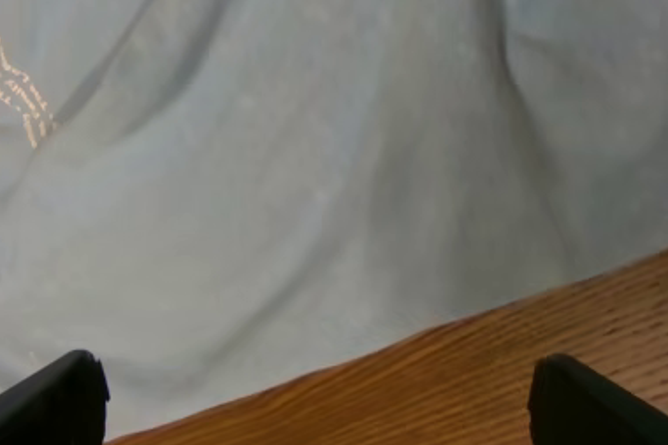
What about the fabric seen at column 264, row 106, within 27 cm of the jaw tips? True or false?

true

